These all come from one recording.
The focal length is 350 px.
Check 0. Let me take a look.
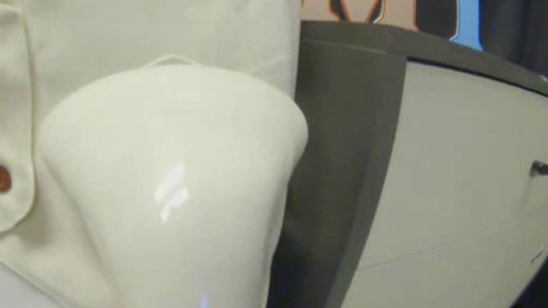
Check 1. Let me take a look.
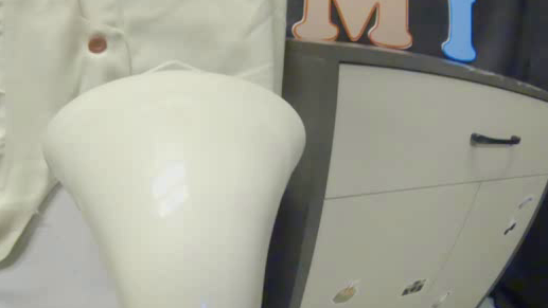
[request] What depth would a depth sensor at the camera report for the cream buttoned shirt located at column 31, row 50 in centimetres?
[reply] 21.5
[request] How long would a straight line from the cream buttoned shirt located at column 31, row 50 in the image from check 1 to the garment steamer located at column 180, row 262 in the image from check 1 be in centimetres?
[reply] 24.2
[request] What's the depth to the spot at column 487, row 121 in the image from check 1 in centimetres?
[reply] 36.6
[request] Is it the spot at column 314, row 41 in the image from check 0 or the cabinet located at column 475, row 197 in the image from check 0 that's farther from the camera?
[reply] cabinet located at column 475, row 197 in the image from check 0
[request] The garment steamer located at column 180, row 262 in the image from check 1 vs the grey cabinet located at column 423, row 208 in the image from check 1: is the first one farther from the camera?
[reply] No.
